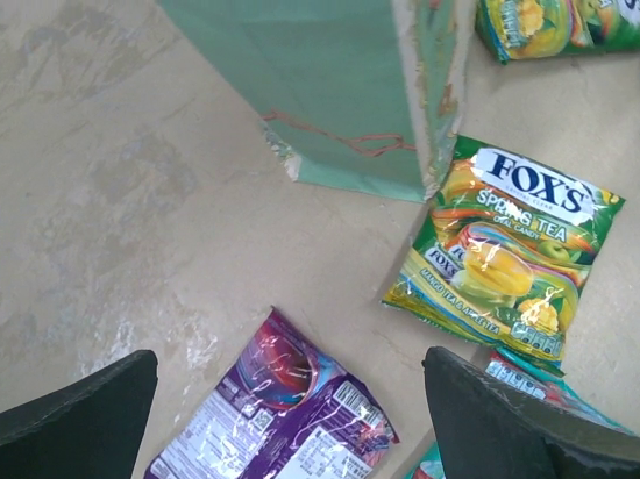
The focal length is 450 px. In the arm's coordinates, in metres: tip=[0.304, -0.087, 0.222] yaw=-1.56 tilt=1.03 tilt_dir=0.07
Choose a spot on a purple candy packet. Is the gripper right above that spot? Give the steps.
Purple candy packet: at (289, 433)
Spot straight below the gripper: (326, 367)
Offset right in the image ~ -0.025 m
Offset up in the image ~ -0.045 m
Image right, in the arm's axes = (cos(yaw), sin(yaw)) = (cos(-1.56), sin(-1.56)) = (0.011, -1.000)
Image up, in the arm's axes = (-sin(yaw), cos(yaw)) = (1.000, 0.011)
Move = offset right * image right + offset up * image up = -0.025 * (0.011, -1.000) + (-0.045) * (1.000, 0.011) = (-0.045, 0.025) m
Target = tip + move = (0.304, -0.087) + (-0.045, 0.025) = (0.259, -0.062) m
Distance to move = sqrt((-0.045)**2 + 0.025**2) = 0.051 m
Lined up (within 0.02 m)? 0.051 >= 0.02, so no
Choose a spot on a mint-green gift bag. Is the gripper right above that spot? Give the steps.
Mint-green gift bag: at (353, 84)
Spot straight below the gripper: (326, 367)
Offset right in the image ~ 0.023 m
Offset up in the image ~ 0.119 m
Image right, in the arm's axes = (cos(yaw), sin(yaw)) = (cos(-1.56), sin(-1.56)) = (0.011, -1.000)
Image up, in the arm's axes = (-sin(yaw), cos(yaw)) = (1.000, 0.011)
Move = offset right * image right + offset up * image up = 0.023 * (0.011, -1.000) + 0.119 * (1.000, 0.011) = (0.119, -0.022) m
Target = tip + move = (0.304, -0.087) + (0.119, -0.022) = (0.423, -0.109) m
Distance to move = sqrt(0.119**2 + (-0.022)**2) = 0.121 m
Lined up (within 0.02 m)? 0.121 >= 0.02, so no
